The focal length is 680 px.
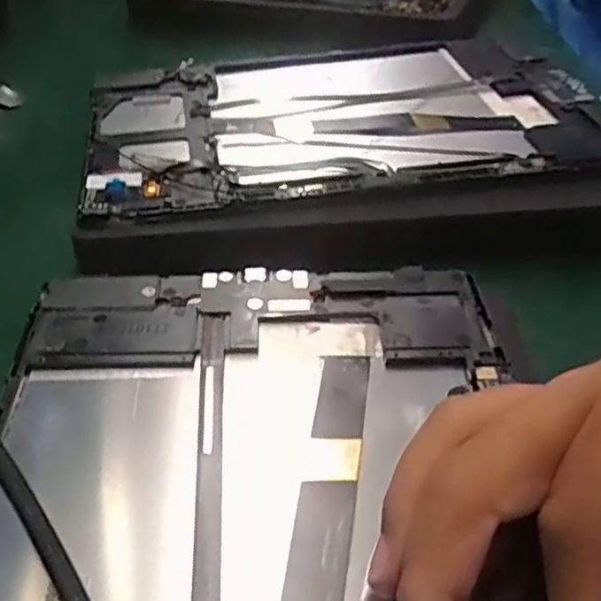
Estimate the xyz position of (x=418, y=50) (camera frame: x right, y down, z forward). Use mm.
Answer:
(65, -140, 409)

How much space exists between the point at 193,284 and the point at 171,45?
0.378 m

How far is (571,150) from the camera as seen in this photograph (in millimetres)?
308

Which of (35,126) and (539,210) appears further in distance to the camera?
(35,126)

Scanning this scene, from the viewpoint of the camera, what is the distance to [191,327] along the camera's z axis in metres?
0.212

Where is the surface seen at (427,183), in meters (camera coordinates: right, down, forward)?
(0.051, -0.047, 0.289)

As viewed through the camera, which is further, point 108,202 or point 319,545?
point 108,202

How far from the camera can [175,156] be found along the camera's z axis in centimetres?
30.8

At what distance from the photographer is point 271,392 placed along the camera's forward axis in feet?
0.653

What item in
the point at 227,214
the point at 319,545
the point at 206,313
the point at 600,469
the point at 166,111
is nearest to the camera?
the point at 600,469

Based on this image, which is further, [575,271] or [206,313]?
[575,271]

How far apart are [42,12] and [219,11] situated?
36.3cm

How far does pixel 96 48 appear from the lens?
0.803m

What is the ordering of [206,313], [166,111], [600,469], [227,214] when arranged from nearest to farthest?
[600,469] → [206,313] → [227,214] → [166,111]

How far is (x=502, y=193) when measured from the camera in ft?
0.955

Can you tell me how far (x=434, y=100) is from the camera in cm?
35.5

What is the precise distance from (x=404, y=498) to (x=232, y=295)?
3.95 inches

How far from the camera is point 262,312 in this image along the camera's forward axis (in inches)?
8.64

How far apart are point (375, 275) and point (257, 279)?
0.040m

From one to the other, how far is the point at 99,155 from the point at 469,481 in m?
0.237

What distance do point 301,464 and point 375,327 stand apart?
58 mm

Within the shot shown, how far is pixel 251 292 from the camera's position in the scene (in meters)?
0.227

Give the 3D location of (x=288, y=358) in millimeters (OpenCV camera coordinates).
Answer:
(-4, 18, 209)
